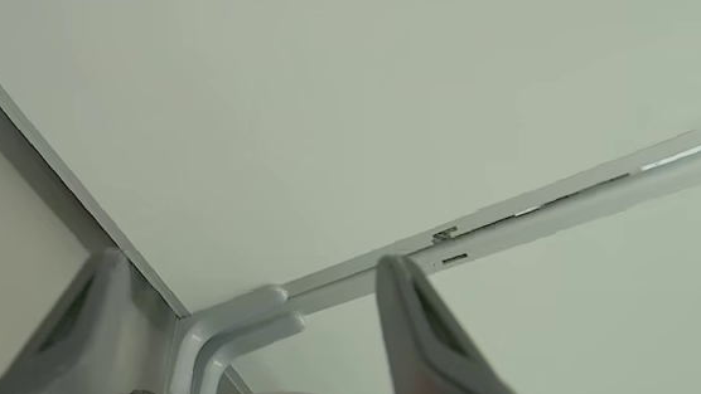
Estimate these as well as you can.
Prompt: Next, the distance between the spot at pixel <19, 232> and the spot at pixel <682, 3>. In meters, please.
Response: It comes to 0.82 meters.

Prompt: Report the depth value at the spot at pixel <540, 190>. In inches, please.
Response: It's roughly 34 inches from the lens.

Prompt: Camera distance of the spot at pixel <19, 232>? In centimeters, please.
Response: It's roughly 75 centimeters from the lens.

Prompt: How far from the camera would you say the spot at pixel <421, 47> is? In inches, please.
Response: Close to 29 inches.

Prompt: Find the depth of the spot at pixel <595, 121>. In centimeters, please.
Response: The camera is 81 centimeters from the spot at pixel <595, 121>.

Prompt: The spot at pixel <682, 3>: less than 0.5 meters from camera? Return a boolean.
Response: False

